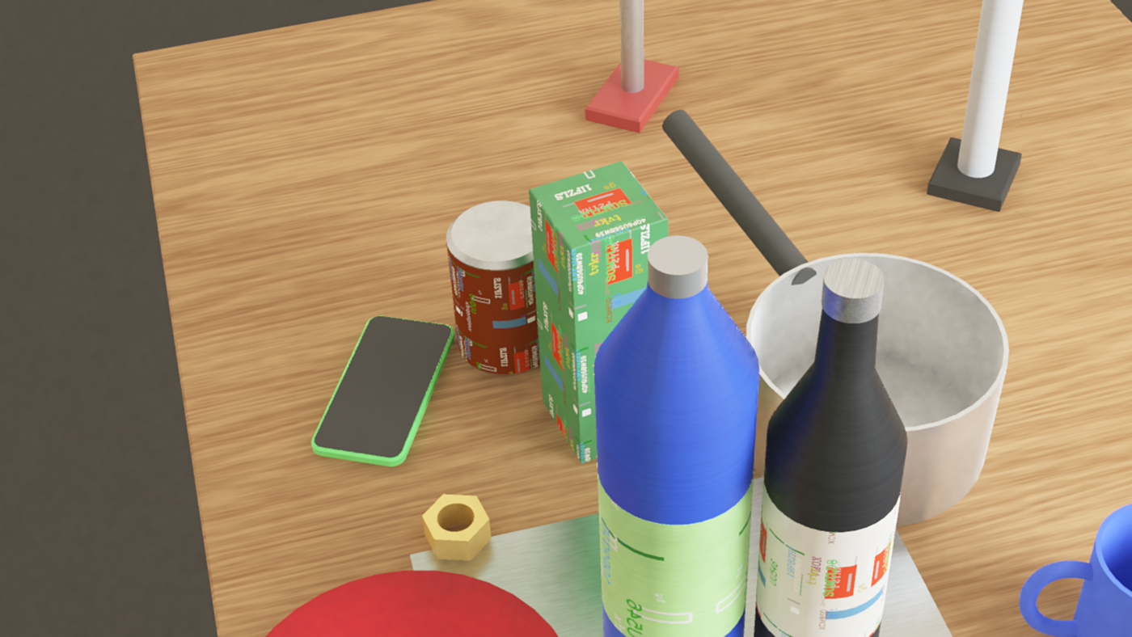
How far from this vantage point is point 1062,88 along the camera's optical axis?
4.773 feet

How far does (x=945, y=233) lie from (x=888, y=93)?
0.191 metres

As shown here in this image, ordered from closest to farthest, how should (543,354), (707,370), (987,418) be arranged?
1. (707,370)
2. (987,418)
3. (543,354)

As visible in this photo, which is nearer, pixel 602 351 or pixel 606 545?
pixel 602 351

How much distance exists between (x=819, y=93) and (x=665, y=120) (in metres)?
0.272

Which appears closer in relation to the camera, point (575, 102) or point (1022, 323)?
point (1022, 323)

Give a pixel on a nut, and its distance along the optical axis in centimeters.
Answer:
[454, 514], 111.3 centimeters

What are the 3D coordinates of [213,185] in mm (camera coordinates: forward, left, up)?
(1399, 295, 111)

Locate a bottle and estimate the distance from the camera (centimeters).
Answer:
(675, 456), 87.3 centimeters

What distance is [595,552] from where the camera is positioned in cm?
109.7

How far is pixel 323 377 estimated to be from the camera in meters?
1.226

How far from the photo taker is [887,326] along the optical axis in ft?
3.926

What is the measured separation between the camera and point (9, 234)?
2617 millimetres

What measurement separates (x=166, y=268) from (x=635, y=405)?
0.586m

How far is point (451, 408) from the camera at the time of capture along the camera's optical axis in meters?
1.198

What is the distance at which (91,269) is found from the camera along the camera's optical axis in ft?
8.360

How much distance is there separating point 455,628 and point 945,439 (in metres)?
0.329

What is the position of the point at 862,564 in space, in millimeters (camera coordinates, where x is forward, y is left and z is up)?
(932, -165, -137)

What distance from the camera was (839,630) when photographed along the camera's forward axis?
0.970 meters
